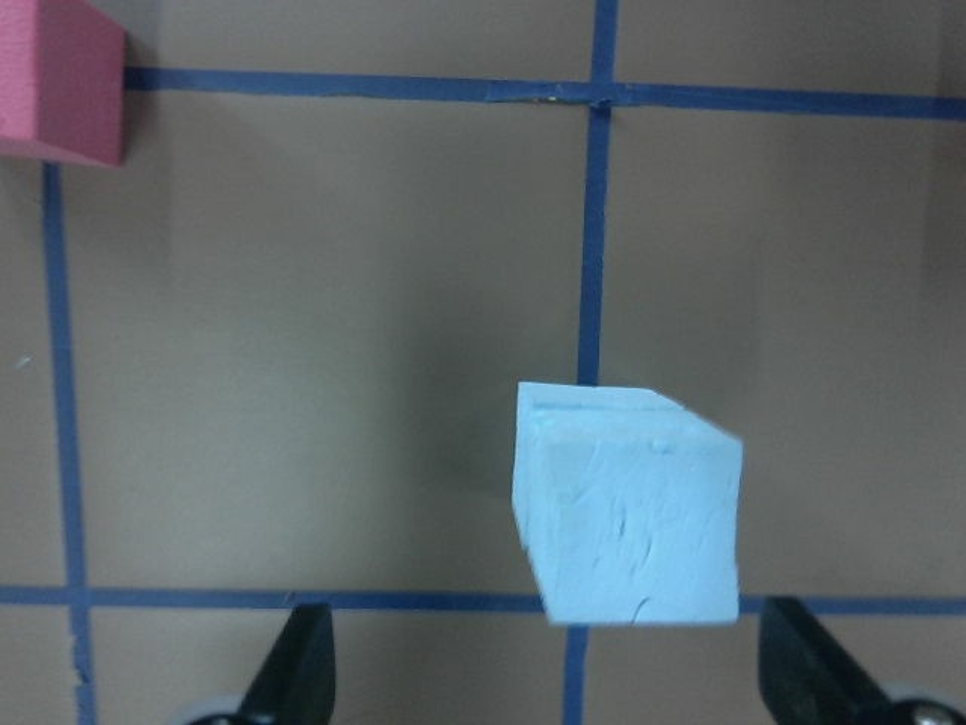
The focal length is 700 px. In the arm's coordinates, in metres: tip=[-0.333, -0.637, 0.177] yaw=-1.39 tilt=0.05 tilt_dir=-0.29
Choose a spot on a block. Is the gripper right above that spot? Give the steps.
Block: pixel (625, 482)
Spot straight below the gripper: (509, 464)
Offset right in the image: about 0.031 m
Offset up in the image: about 0.017 m (as if seen from straight overhead; perspective puts the point's pixel below the landing spot)
Image right, in the arm's axes = (cos(yaw), sin(yaw)) = (cos(-1.39), sin(-1.39)) = (0.180, -0.984)
Image up, in the arm's axes = (-sin(yaw), cos(yaw)) = (0.984, 0.180)
Move = offset right * image right + offset up * image up = 0.031 * (0.180, -0.984) + 0.017 * (0.984, 0.180) = (0.022, -0.027) m
Goal = tip + move = (-0.333, -0.637) + (0.022, -0.027) = (-0.311, -0.664) m
Length of the move = sqrt(0.022^2 + (-0.027)^2) = 0.035 m
Lined up (within 0.02 m)? 0.035 >= 0.02, so no
